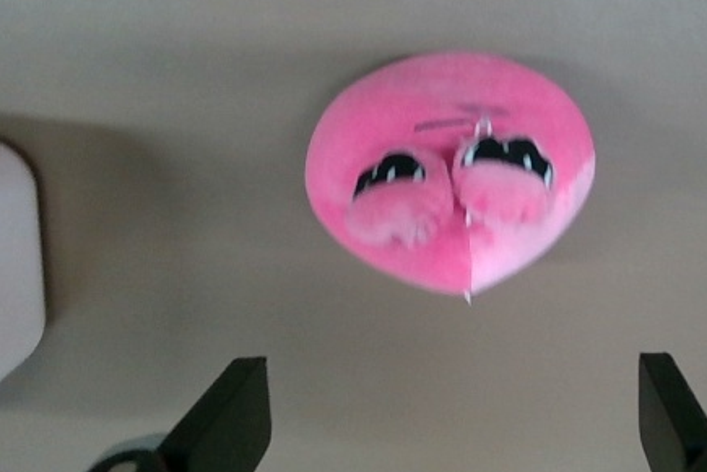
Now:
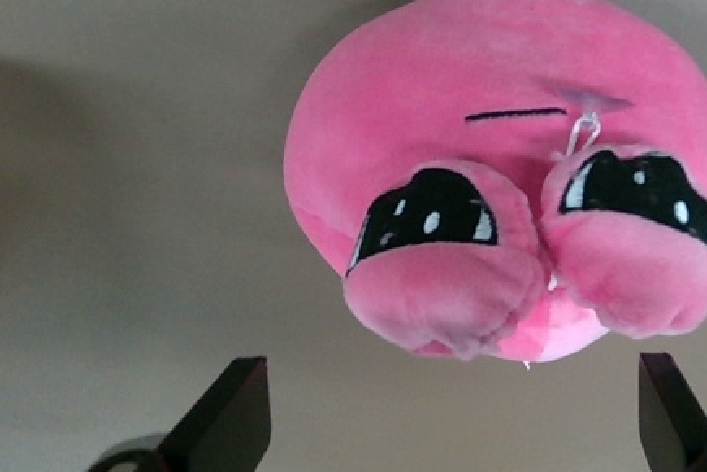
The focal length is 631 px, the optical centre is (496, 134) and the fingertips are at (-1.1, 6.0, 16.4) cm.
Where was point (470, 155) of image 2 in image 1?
[415, 144]
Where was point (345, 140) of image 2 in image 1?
[343, 147]
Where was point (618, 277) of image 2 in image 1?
[489, 194]
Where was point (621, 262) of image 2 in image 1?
[490, 186]
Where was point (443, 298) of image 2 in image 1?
[396, 207]
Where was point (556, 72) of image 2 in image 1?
[469, 100]
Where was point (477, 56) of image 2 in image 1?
[421, 94]
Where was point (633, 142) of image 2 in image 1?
[507, 132]
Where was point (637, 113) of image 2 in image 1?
[518, 120]
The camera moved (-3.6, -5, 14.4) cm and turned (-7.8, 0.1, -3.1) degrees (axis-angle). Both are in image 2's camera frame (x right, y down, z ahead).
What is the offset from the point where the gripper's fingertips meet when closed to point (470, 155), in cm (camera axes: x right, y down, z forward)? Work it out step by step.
Match in image 1: (415, 144)
Lens distortion: small
With the camera's turn undone = (415, 144) rotated by (7.8, -0.1, 3.1) degrees = (415, 53)
Parallax in y = 53 - 155 = -102 px
Pixels from centre = 53 - 134 = -81 px
Depth = (focal length × move down - pixels from centre × move ahead) / parallax = (631 × (-5) - (-81) × 14.4) / (-102) = (-3155 - (-1166.4)) / (-102) = -1988.6 / (-102) = 19.5 cm
Right of the camera = (x - centre x) × depth / focal length = (470 - 496) × 19.5 / 631 = -0.8 cm
Down from the camera = (y - centre y) × depth / focal length = (155 - 134) × 19.5 / 631 = 0.6 cm
From the fingertips = (right, down, depth) - fingertips = (-0.8, 0.6, 19.5) - (-1.1, 6.0, 16.4) = (0.3, -5.4, 3.1) cm
Between the fingers? no
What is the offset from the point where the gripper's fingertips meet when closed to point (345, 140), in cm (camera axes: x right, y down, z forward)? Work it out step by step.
Match in image 1: (343, 147)
Lens distortion: small
With the camera's turn undone = (343, 147) rotated by (7.8, -0.1, 3.1) degrees = (343, 52)
Parallax in y = 52 - 140 = -88 px
Pixels from centre = 52 - 134 = -82 px
Depth = (focal length × move down - pixels from centre × move ahead) / parallax = (631 × (-5) - (-82) × 14.4) / (-88) = (-3155 - (-1180.8)) / (-88) = -1974.2 / (-88) = 22.4 cm
Right of the camera = (x - centre x) × depth / focal length = (345 - 496) × 22.4 / 631 = -5.4 cm
Down from the camera = (y - centre y) × depth / focal length = (140 - 134) × 22.4 / 631 = 0.2 cm
From the fingertips = (right, down, depth) - fingertips = (-5.4, 0.2, 22.4) - (-1.1, 6.0, 16.4) = (-4.3, -5.8, 6.0) cm
Between the fingers? no
